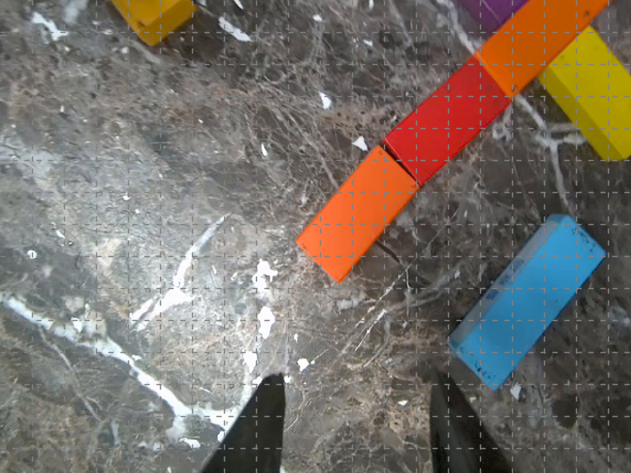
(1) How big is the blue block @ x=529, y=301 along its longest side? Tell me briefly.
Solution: About 87 millimetres, I think.
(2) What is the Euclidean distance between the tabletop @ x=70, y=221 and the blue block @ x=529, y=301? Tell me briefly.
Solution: It's about 235 millimetres.
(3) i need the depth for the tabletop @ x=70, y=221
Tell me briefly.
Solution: Maybe 180 millimetres.
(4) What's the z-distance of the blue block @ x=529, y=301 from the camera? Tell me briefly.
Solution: The blue block @ x=529, y=301 sits about 177 millimetres away.
